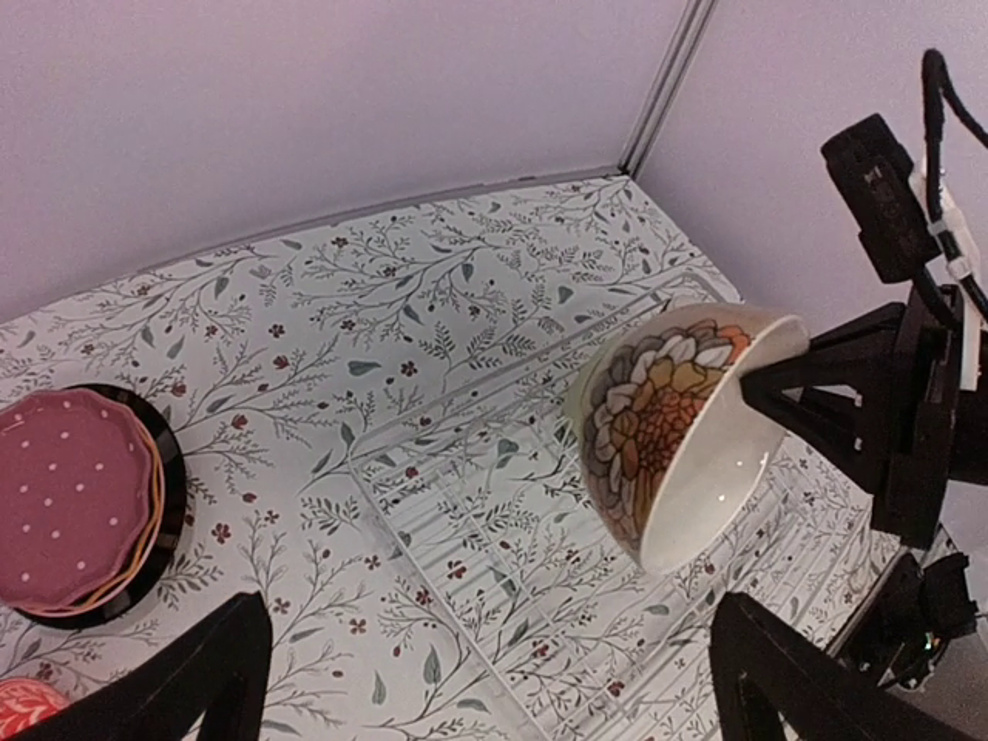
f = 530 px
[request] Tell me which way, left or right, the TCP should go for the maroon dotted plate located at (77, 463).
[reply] Left.
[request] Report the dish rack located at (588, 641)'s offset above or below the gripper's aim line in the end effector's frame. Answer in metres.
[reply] Down 0.292 metres.
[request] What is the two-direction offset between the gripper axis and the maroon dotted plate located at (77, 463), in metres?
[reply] Left 0.335 metres, down 0.130 metres.
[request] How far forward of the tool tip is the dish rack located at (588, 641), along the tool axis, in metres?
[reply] ~0.194 metres.
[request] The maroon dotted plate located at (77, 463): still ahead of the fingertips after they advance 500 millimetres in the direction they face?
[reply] No.
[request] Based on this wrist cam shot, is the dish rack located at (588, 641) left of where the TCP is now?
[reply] No.
